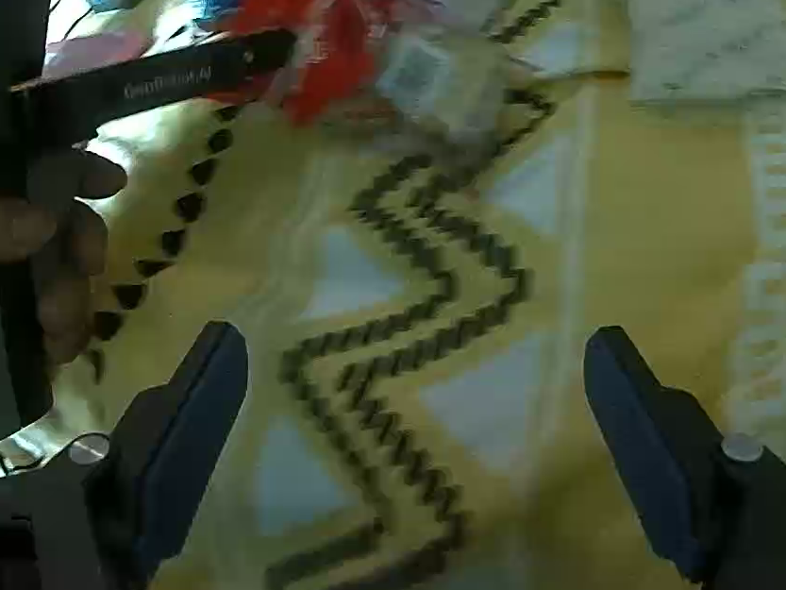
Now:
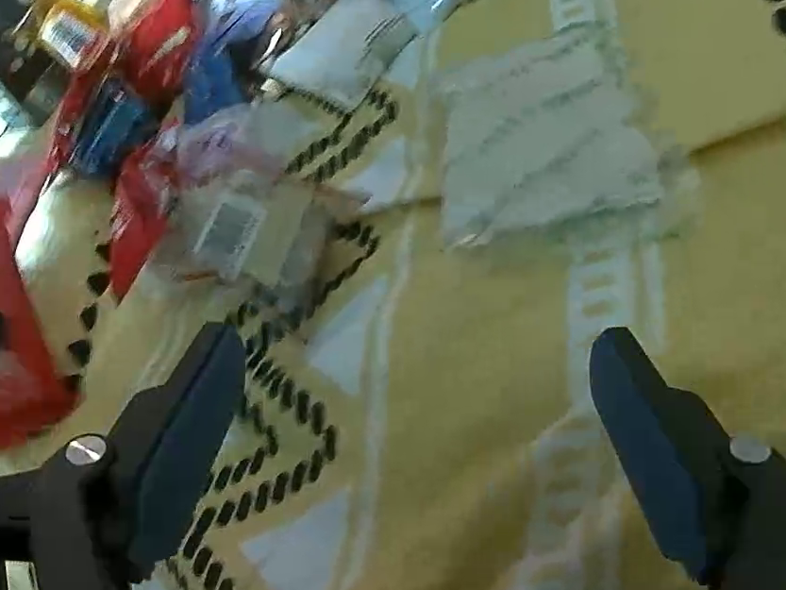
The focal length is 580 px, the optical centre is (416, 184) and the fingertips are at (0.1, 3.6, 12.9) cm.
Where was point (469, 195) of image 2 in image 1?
[657, 65]
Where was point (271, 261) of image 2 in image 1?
[456, 107]
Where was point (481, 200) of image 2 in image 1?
[669, 69]
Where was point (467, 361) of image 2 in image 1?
[664, 204]
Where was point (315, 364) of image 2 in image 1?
[504, 207]
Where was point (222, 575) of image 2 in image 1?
[397, 427]
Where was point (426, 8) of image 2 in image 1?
out of view
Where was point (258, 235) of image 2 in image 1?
[445, 81]
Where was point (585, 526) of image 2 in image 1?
out of view
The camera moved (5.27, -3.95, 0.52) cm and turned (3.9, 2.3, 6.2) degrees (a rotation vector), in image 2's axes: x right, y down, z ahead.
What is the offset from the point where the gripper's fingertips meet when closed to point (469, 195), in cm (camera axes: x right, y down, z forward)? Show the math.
In image 1: (657, 65)
Lens distortion: too large to triangulate
Depth ≈ 17.8 cm
Right of the camera = (x − centre x) × depth ÷ focal length = (469 − 416) × 17.8 ÷ 580 = 1.6 cm
Down from the camera = (y − centre y) × depth ÷ focal length = (195 − 184) × 17.8 ÷ 580 = 0.3 cm
From the fingertips = (right, down, depth) − fingertips = (1.6, 0.3, 17.8) − (0.1, 3.6, 12.9) = (1.5, -3.3, 4.9) cm
Between the fingers? no
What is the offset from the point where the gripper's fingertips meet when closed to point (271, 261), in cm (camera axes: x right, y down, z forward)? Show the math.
In image 1: (456, 107)
Lens distortion: small
Without the rotation = (456, 107) rotated by (-3.9, -2.3, -6.2) degrees = (426, 144)
Disparity in x = 426 − 271 = 155 px
Pixels from centre = 426 − 416 = 10 px
Depth = (focal length × move right − pixels from centre × move ahead) ÷ disparity = (580 × 5.27 − 10 × 0.52) ÷ 155 = (3056.6 − 5.2) ÷ 155 = 3051.4 ÷ 155 = 19.7 cm
Right of the camera ≈ -5.1 cm
Down from the camera ≈ 2.7 cm
From the fingertips = (right, down, depth) − fingertips = (-5.1, 2.7, 19.7) − (0.1, 3.6, 12.9) = (-5.2, -0.9, 6.8) cm
Between the fingers? no
